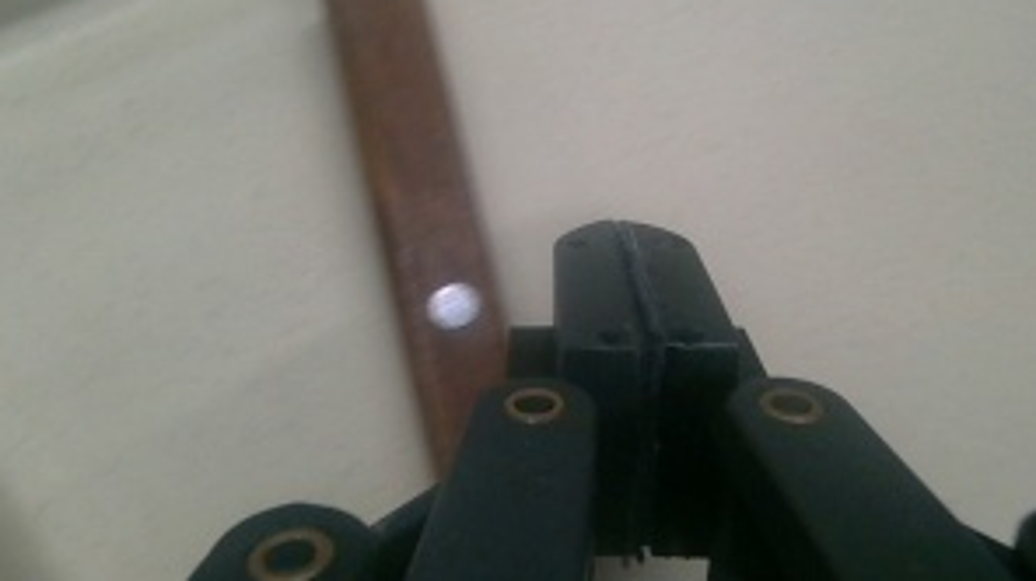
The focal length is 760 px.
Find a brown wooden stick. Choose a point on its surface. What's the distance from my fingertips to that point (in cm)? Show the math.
Where the fingertips would meet: pixel (607, 290), depth ≈ 11.2 cm
Brown wooden stick: pixel (407, 173), depth ≈ 11.8 cm
Forward = object depth - fingertip depth = 11.8 - 11.2 = 0.6 cm
Right of the fingertips ≈ -3.0 cm
Down from the fingertips ≈ -1.8 cm
Total distance = √(forward² + right² + down²) = √(0.6² + (-3.0)² + (-1.8)²) = 3.5 cm
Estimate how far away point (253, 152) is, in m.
0.121
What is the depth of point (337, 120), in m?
0.125
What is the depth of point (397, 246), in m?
0.114
